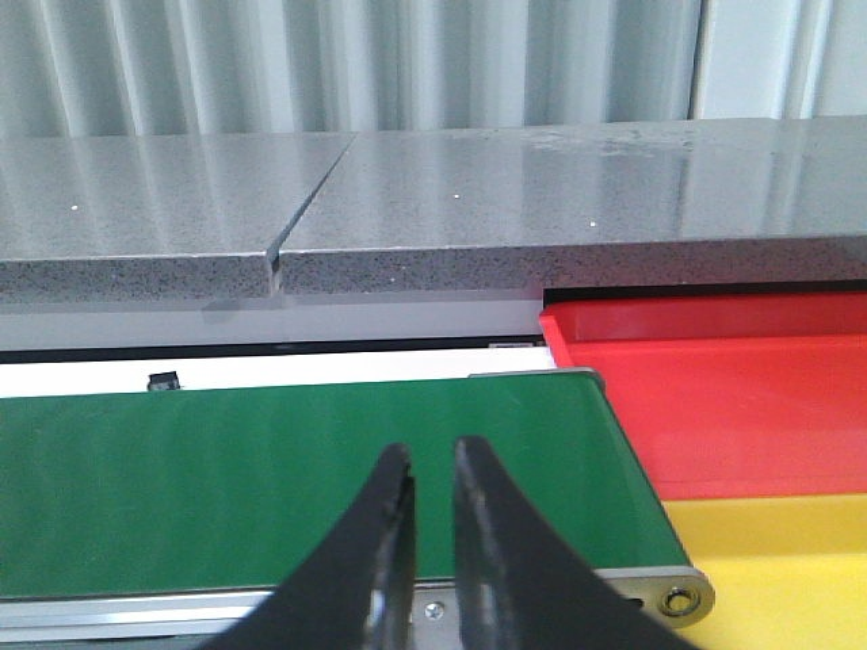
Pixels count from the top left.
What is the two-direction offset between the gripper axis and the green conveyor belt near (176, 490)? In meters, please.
Left 0.116 m and down 0.110 m
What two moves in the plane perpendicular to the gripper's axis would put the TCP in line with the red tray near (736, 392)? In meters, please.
Right 0.217 m and down 0.151 m
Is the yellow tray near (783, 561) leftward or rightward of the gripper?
Right
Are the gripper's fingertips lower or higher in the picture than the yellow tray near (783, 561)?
Higher
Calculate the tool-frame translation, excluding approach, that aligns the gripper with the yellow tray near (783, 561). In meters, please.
Right 0.173 m and down 0.162 m
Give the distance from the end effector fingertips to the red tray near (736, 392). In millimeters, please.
About 419 mm
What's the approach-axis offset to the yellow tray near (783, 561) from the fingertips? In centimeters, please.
About 16.6 cm
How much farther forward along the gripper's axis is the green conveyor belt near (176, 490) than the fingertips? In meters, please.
About 0.156 m
